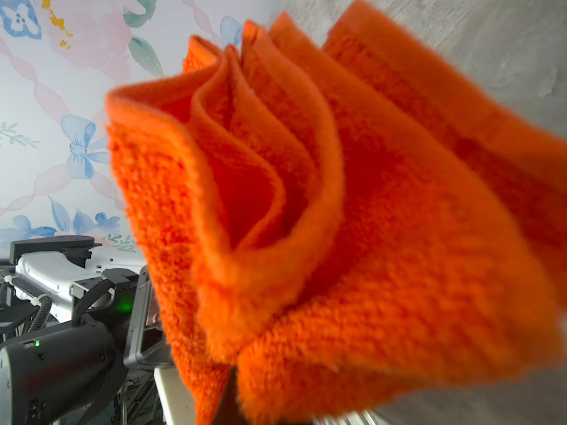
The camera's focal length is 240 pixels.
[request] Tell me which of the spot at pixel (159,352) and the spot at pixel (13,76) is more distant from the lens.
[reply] the spot at pixel (13,76)
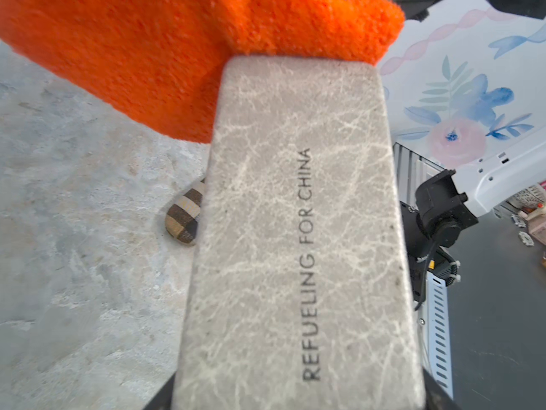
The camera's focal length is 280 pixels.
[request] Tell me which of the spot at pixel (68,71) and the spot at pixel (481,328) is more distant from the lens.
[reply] the spot at pixel (481,328)
